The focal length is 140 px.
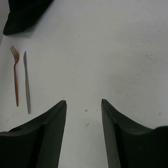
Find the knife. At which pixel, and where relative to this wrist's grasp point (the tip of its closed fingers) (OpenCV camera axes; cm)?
(27, 82), offset (-17.0, -2.5, 26.9)

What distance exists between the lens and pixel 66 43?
347mm

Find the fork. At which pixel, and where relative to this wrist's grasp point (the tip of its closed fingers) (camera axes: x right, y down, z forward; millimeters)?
(15, 75), offset (-230, -49, 321)

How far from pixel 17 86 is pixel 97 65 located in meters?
0.293

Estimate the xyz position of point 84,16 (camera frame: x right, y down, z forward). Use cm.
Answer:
(0.1, -16.2, 33.0)

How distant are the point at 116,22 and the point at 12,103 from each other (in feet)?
1.269

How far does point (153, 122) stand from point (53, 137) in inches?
6.18

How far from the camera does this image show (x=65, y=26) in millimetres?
365

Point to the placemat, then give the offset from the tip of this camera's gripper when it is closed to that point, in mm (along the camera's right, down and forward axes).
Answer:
[25,14], offset (-195, -252, 314)

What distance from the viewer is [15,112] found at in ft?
1.387

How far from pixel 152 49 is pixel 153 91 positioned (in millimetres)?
68

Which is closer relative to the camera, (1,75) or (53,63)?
(53,63)

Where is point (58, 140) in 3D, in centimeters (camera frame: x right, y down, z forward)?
(-2.1, 4.7, 11.4)

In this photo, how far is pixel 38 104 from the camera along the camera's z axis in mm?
364

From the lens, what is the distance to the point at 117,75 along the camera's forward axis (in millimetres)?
245

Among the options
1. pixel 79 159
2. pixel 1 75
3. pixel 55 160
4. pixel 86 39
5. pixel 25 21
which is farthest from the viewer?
pixel 1 75

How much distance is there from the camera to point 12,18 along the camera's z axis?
1.660ft

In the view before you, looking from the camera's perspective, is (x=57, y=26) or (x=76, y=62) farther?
(x=57, y=26)

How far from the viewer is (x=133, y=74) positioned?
0.228 metres

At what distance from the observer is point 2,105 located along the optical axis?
0.483m
